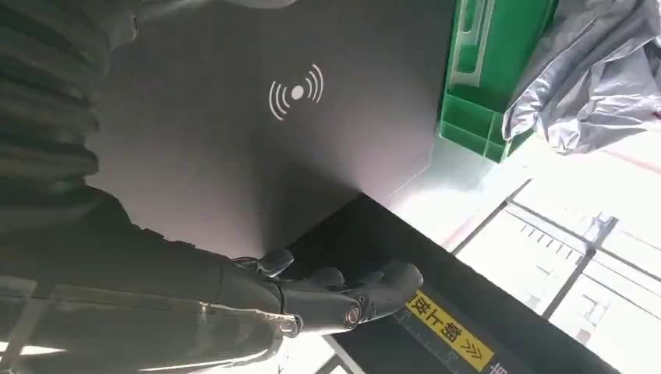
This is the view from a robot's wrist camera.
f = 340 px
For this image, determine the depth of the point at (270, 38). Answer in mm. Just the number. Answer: 217
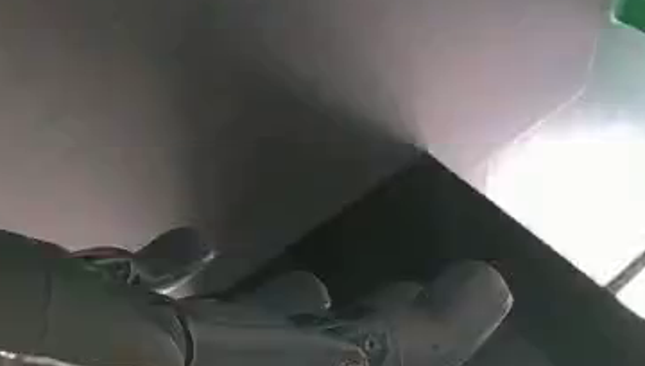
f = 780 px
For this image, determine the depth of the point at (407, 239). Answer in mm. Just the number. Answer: 352
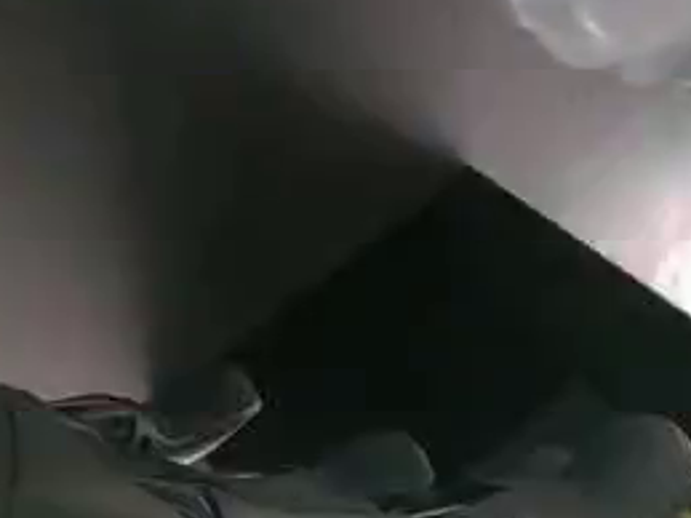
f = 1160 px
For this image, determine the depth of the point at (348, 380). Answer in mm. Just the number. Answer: 356
